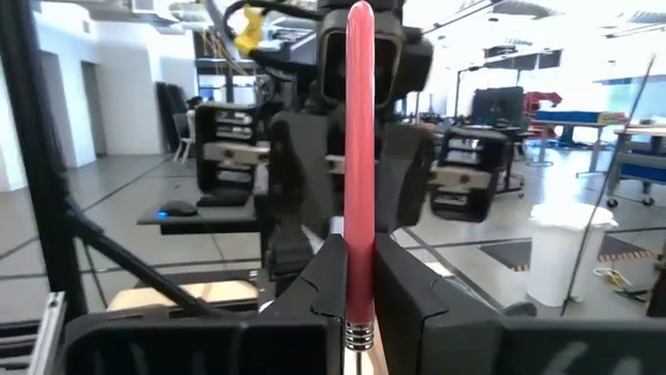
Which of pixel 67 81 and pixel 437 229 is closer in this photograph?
pixel 437 229

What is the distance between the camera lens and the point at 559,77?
5.06 metres

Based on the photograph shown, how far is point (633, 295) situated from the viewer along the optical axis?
88.85 inches

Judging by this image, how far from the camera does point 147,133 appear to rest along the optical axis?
592.2 cm

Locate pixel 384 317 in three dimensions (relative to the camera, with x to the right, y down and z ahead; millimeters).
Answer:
(14, 33, 86)

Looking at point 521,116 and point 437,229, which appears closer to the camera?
point 437,229

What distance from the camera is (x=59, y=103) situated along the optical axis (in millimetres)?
5106

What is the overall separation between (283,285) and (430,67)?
52.7 centimetres

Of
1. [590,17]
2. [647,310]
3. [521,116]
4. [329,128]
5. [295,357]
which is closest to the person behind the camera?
[295,357]

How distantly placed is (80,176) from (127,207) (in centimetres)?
203.3

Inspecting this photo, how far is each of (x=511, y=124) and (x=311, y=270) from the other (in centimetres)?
485.1

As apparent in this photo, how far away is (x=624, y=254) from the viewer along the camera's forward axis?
2837 millimetres

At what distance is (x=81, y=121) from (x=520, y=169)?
7279 mm

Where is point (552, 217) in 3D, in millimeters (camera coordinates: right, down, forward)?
(1336, 165, 2017)

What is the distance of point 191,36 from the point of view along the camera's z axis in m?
5.65

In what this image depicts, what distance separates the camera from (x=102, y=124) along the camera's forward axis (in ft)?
19.17

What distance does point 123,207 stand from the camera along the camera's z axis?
152.55 inches

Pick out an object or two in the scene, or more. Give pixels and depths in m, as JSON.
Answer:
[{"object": "red-handled fork", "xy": [359, 167], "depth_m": 0.098}]
